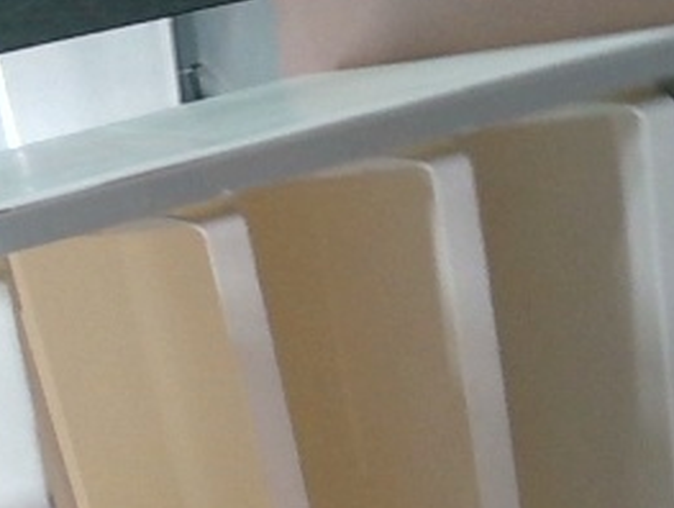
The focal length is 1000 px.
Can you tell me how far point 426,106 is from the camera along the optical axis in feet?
0.900

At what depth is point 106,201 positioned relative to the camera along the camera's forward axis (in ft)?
0.813

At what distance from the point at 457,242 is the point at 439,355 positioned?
0.162 ft

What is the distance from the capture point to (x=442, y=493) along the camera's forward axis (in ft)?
1.149

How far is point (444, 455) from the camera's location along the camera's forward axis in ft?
1.117

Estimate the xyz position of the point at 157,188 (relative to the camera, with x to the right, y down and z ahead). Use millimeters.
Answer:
(-46, -17, 252)

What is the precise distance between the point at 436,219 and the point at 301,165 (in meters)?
0.050

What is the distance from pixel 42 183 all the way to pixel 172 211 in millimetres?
43

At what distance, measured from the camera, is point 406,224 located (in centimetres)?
32.1

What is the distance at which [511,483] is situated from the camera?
0.313 metres

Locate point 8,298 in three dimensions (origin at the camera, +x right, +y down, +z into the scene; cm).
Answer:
(-8.3, 1.1, 24.2)

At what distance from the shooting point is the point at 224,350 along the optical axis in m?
0.280

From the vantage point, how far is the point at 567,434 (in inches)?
15.50

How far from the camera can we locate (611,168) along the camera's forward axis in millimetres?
331

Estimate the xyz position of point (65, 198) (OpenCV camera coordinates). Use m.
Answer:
(-0.068, -0.014, 0.244)
